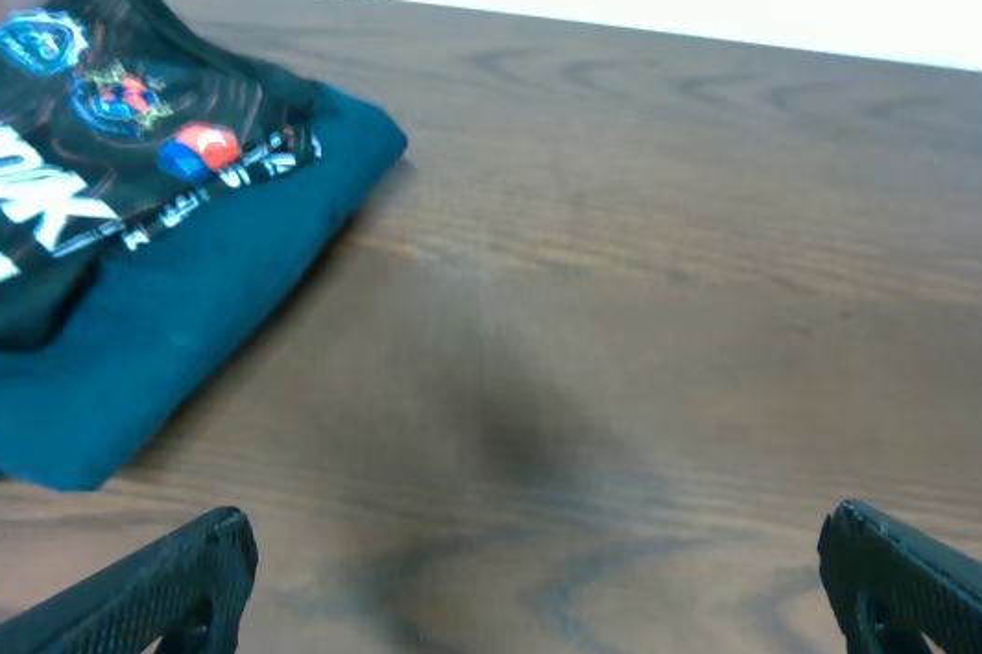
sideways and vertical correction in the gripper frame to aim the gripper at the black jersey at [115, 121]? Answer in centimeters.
left: 22.1 cm / up: 3.1 cm
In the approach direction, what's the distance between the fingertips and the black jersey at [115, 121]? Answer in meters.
roughly 0.252 m
